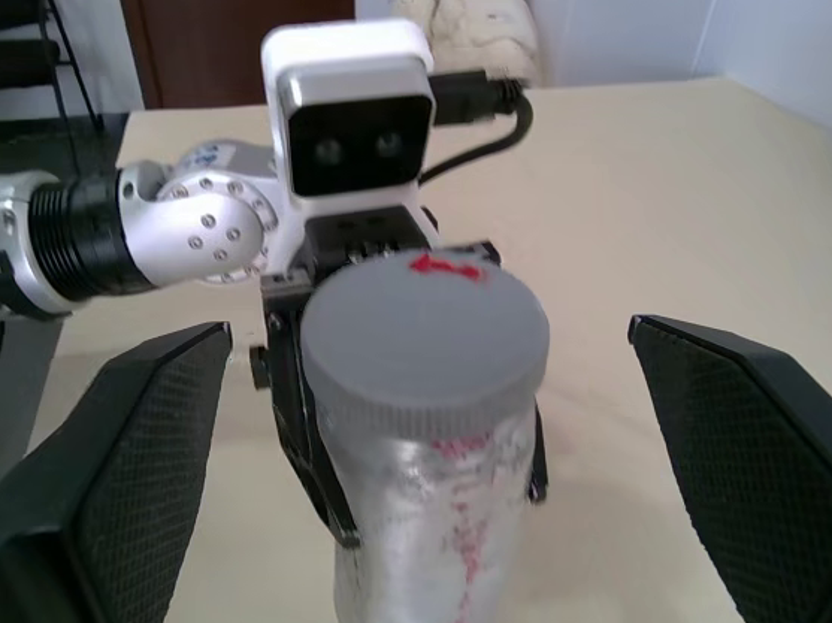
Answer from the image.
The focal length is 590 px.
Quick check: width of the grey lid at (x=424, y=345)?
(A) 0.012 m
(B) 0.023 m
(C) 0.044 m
(C)
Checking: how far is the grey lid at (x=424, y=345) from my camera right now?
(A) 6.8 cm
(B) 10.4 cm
(B)
